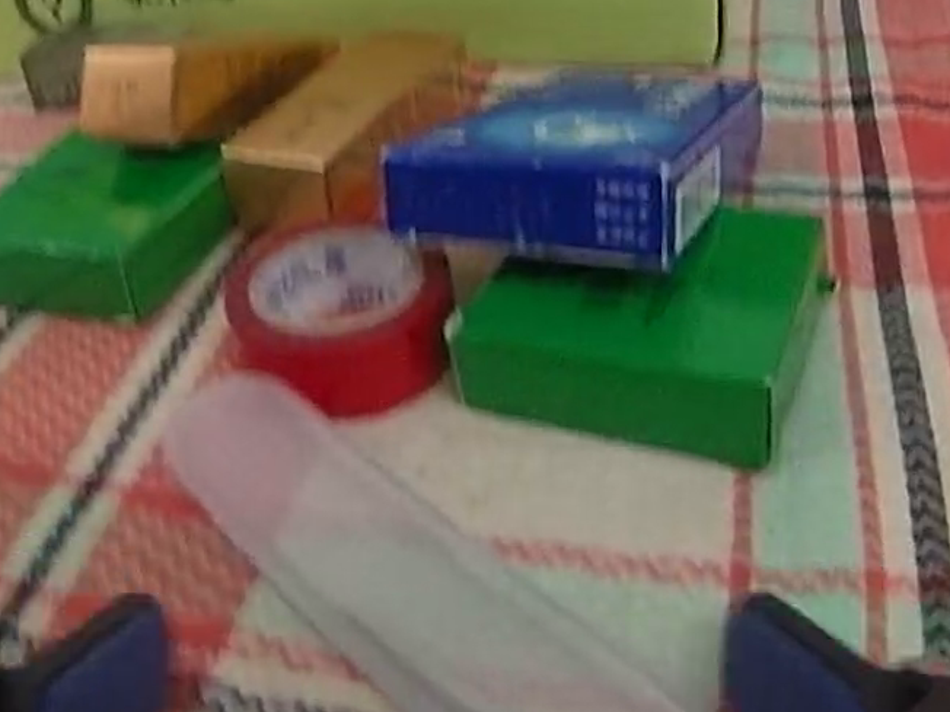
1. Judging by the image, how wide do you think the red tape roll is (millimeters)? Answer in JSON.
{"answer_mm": 43}
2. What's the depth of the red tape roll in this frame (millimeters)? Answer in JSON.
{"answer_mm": 208}
